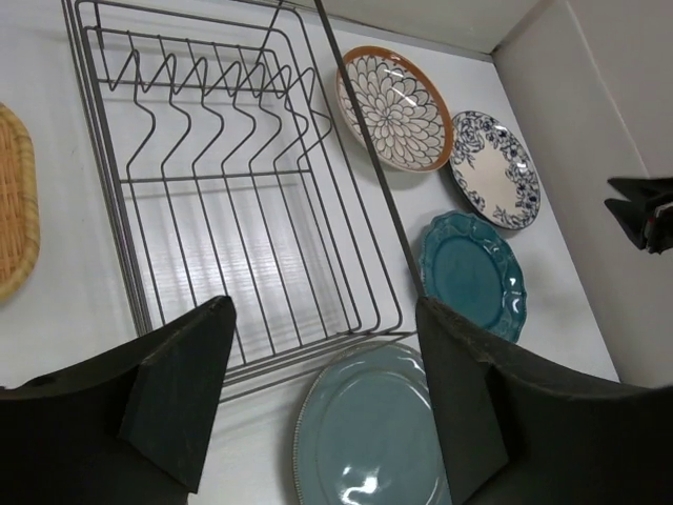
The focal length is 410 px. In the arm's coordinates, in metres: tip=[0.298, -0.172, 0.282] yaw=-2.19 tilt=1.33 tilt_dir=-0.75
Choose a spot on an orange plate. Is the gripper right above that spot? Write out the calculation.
Orange plate: pixel (13, 204)
Going straight down, the gripper lands at: (189, 381)
Error right in the image ~ -0.158 m
Error up in the image ~ 0.125 m
Image right, in the arm's axes = (cos(yaw), sin(yaw)) = (cos(-2.19), sin(-2.19)) = (-0.580, -0.814)
Image up, in the arm's axes = (-sin(yaw), cos(yaw)) = (0.814, -0.580)
Move = error right * image right + error up * image up = -0.158 * (-0.580, -0.814) + 0.125 * (0.814, -0.580) = (0.193, 0.056) m
Target = tip + move = (0.298, -0.172) + (0.193, 0.056) = (0.491, -0.116) m
Distance to move = sqrt(0.193**2 + 0.056**2) = 0.201 m
Lined up (within 0.02 m)? 0.201 >= 0.02, so no
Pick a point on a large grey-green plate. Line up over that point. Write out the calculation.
Large grey-green plate: pixel (368, 431)
Going straight down, the gripper lands at: (189, 381)
Error right in the image ~ 0.186 m
Error up in the image ~ -0.041 m
Image right, in the arm's axes = (cos(yaw), sin(yaw)) = (cos(-2.19), sin(-2.19)) = (-0.580, -0.814)
Image up, in the arm's axes = (-sin(yaw), cos(yaw)) = (0.814, -0.580)
Move = error right * image right + error up * image up = 0.186 * (-0.580, -0.814) + (-0.041) * (0.814, -0.580) = (-0.141, -0.128) m
Target = tip + move = (0.298, -0.172) + (-0.141, -0.128) = (0.157, -0.300) m
Distance to move = sqrt((-0.141)**2 + (-0.128)**2) = 0.190 m
Already lined up (within 0.02 m)? 0.190 >= 0.02, so no
